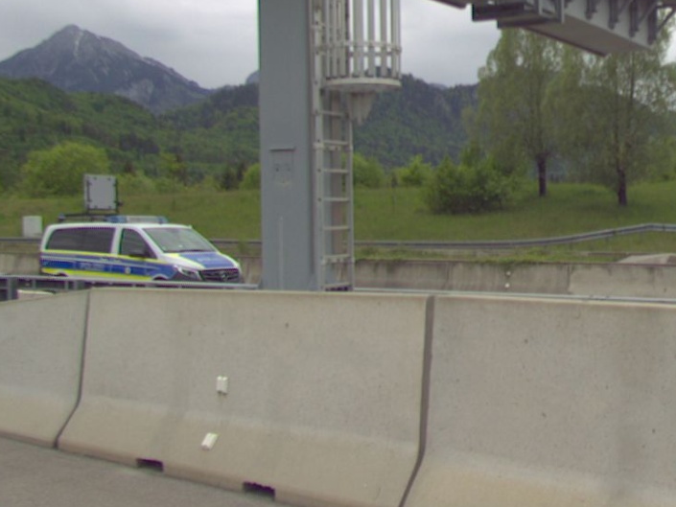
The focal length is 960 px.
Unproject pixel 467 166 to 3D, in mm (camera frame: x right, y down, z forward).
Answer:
(8063, -5258, 59172)

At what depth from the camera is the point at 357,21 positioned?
9074mm

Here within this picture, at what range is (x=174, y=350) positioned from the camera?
6709 millimetres

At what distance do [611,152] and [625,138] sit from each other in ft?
10.7

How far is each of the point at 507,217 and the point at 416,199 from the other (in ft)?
35.8

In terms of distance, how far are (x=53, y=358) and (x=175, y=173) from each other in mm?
62710

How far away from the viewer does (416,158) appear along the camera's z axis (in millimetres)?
72346

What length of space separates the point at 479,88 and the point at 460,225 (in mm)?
11100

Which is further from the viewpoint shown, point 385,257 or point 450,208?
point 450,208

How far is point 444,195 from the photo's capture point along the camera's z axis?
182 ft

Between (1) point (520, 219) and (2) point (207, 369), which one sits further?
(1) point (520, 219)

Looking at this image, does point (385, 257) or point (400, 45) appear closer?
point (400, 45)

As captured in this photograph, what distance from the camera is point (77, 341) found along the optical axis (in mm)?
7737

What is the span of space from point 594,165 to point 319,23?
41.5m

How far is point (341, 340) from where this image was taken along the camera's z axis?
553 cm

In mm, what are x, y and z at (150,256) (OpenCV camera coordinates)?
(-3876, 40, 21647)

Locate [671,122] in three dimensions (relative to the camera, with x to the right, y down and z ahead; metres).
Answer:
(17.02, -6.57, 46.90)

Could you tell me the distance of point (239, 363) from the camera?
20.3ft

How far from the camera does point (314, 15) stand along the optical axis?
9.67 meters

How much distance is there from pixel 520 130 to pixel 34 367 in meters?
52.0

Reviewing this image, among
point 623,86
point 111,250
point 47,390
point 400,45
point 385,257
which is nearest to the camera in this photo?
point 47,390

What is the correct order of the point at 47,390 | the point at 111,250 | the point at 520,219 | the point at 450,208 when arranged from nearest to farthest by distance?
the point at 47,390 < the point at 111,250 < the point at 520,219 < the point at 450,208

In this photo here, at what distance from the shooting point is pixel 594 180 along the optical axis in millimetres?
50097
